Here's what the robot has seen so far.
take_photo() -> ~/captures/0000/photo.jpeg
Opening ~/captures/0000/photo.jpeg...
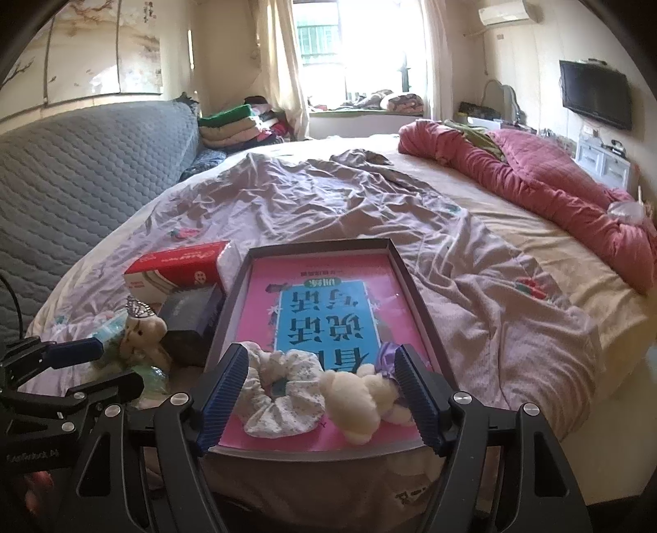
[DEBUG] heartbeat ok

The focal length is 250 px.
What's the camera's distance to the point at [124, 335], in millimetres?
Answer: approximately 214 mm
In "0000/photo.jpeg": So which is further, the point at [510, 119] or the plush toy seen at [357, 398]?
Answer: the point at [510, 119]
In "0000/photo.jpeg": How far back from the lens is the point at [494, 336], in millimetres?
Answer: approximately 234 mm
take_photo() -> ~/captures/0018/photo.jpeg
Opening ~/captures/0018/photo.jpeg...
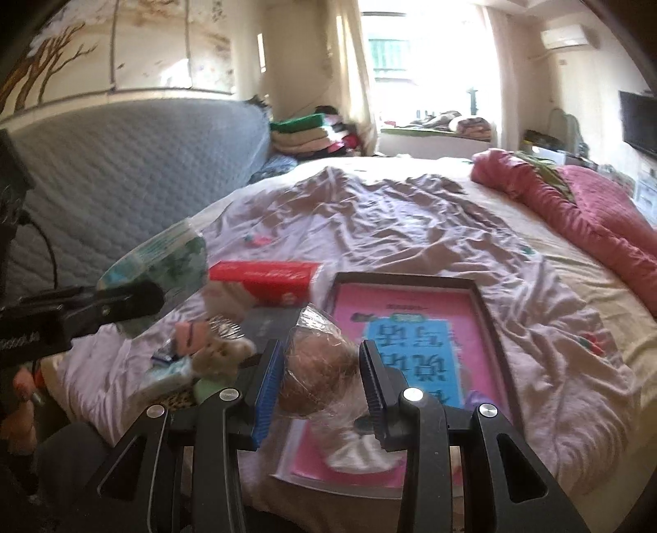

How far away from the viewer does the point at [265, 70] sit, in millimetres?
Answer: approximately 1986 mm
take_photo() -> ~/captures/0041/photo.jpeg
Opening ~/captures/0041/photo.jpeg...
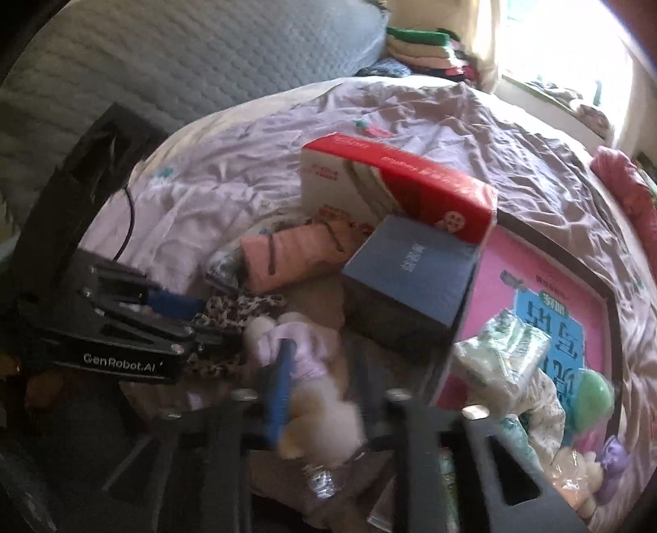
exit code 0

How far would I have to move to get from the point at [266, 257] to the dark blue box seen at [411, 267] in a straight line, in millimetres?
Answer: approximately 104 mm
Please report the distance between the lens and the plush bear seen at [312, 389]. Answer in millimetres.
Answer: approximately 121 mm
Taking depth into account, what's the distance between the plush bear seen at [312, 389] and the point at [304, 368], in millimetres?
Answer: approximately 15 mm
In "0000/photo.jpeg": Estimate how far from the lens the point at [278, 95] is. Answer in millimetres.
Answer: approximately 2138 mm
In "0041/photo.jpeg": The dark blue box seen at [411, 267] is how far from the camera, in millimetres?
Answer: approximately 152 mm
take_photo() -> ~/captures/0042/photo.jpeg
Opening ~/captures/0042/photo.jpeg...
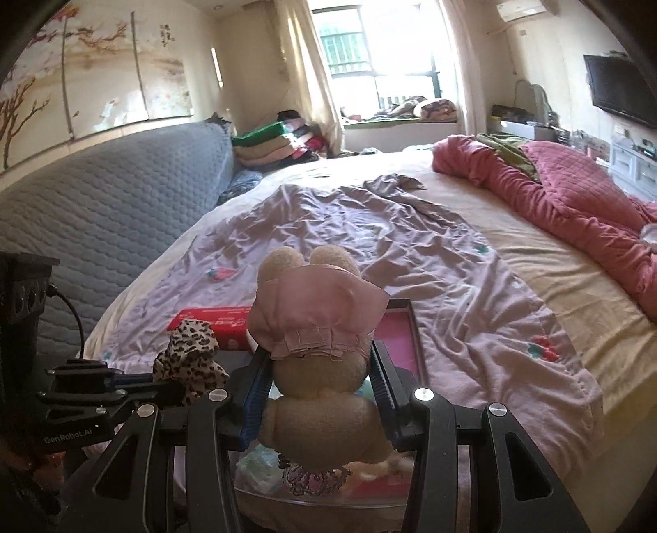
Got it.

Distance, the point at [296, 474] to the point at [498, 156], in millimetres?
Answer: approximately 1129 mm
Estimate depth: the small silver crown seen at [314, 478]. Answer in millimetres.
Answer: approximately 87 mm
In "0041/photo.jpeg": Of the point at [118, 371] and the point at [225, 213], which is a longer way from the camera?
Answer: the point at [225, 213]
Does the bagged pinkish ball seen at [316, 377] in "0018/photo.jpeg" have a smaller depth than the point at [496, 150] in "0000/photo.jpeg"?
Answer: yes
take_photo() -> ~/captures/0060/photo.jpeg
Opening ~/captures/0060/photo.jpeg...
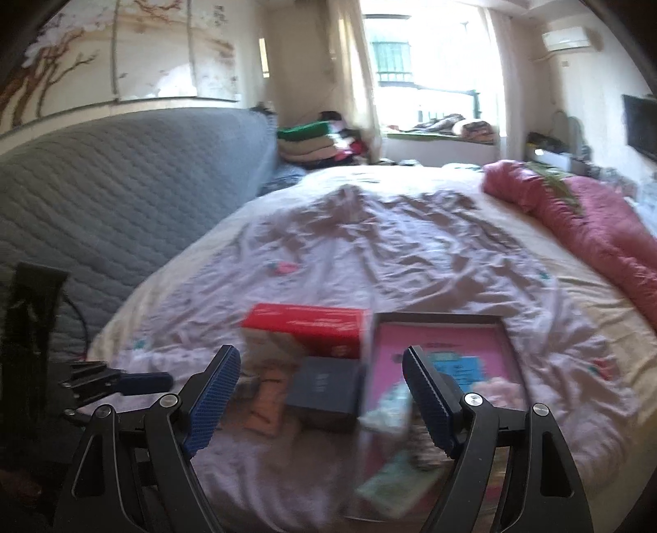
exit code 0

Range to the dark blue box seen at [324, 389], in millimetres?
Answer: approximately 270 mm
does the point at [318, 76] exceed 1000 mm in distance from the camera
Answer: yes
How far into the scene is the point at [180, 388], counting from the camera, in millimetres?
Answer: approximately 327 mm
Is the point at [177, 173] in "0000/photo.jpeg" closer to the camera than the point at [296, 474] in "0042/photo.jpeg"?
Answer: no
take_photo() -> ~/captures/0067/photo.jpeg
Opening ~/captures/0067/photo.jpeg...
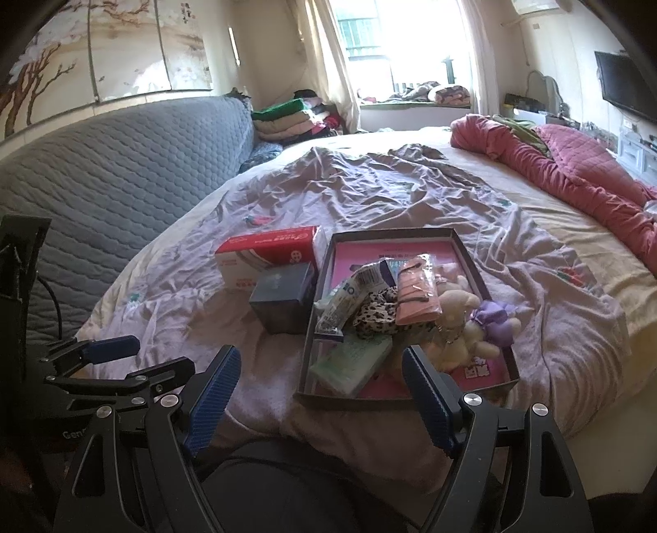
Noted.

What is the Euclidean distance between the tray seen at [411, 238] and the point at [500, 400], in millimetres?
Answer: approximately 313 mm
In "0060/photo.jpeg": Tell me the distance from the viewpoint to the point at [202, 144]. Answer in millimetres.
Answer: approximately 932 mm
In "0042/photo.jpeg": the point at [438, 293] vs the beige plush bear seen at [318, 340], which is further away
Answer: the point at [438, 293]
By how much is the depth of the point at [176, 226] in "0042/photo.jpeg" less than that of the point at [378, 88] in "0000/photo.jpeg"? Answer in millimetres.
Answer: 1759 mm
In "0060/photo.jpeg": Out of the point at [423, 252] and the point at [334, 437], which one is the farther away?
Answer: the point at [423, 252]
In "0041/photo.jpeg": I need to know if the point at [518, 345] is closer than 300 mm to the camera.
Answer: yes
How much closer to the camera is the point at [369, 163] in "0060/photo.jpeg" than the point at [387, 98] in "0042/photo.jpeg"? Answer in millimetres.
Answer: 364 mm
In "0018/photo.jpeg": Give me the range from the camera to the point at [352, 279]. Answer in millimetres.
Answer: approximately 394 mm
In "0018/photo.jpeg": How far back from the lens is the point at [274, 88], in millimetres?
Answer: approximately 2232 mm
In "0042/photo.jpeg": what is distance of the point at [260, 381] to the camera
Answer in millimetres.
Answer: approximately 90 mm
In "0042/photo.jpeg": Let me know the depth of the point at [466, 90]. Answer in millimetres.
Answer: approximately 1915 mm
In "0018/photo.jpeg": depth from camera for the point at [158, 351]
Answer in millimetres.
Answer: approximately 262 mm
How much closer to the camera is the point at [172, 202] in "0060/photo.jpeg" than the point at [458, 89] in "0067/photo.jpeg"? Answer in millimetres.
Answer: 1287 mm
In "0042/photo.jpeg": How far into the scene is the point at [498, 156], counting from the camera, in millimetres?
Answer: approximately 748 mm
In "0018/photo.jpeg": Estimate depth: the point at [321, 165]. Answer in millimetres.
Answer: approximately 1521 mm
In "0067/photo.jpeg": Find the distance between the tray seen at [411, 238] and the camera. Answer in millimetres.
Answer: approximately 433 mm
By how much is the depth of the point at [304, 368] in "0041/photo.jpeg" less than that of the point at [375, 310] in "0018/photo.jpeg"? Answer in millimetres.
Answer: 220 mm
